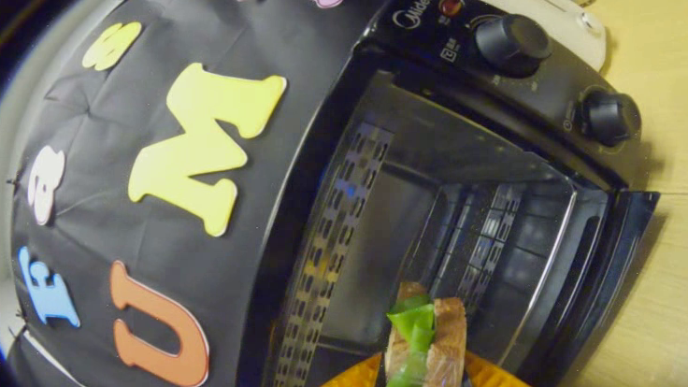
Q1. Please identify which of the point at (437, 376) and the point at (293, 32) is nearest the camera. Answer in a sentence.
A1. Comparing the point at (437, 376) and the point at (293, 32), the smaller distance from the camera belongs to the point at (437, 376).

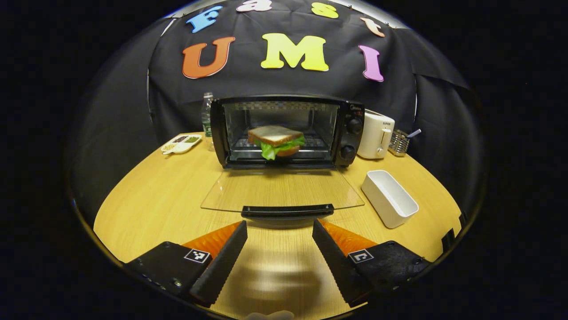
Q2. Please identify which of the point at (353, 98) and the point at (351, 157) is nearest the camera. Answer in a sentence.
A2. Comparing the point at (353, 98) and the point at (351, 157), the smaller distance from the camera belongs to the point at (351, 157).

